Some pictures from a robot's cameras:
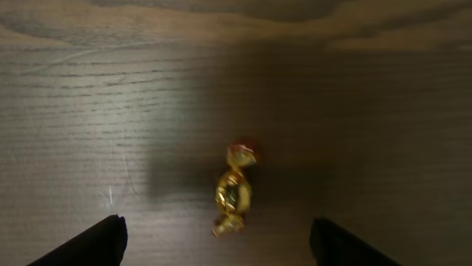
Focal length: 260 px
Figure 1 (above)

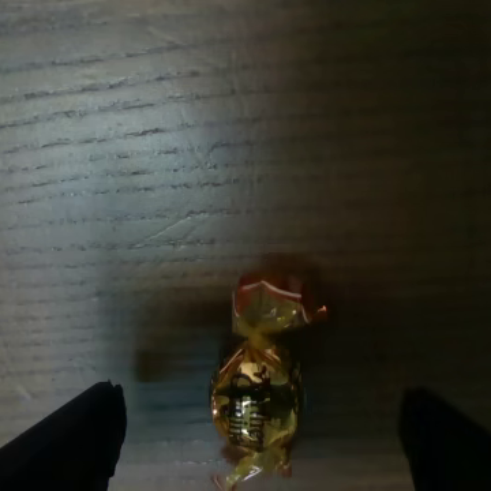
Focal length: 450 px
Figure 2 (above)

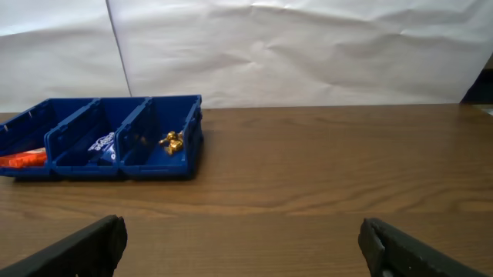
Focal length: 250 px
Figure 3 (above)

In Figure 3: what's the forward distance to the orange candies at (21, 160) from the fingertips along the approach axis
0.237m.
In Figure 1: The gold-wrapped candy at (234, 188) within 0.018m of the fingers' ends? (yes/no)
No.
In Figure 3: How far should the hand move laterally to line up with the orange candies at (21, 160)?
0.340m left.
